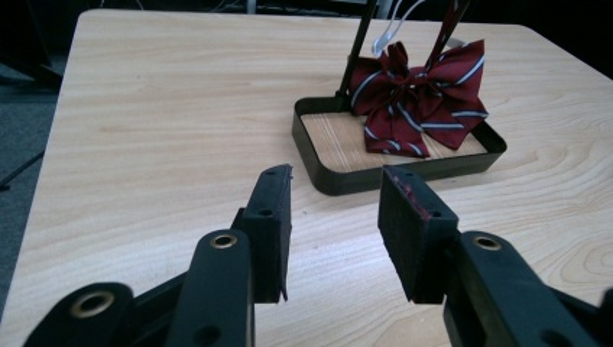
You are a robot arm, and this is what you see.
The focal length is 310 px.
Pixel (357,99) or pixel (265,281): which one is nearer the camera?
pixel (265,281)
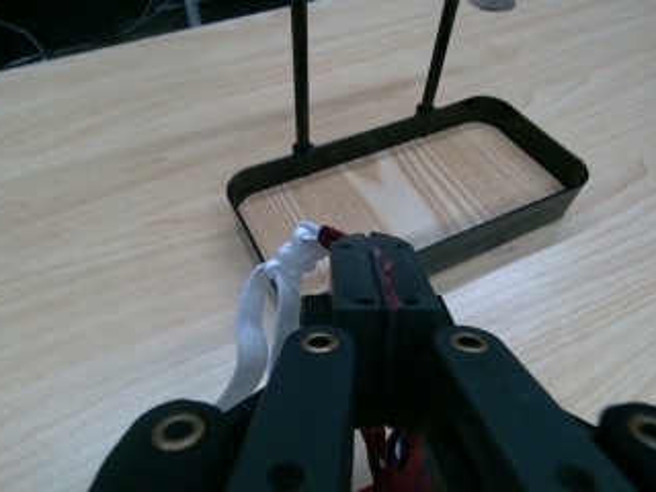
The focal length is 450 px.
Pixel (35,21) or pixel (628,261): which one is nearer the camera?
pixel (628,261)
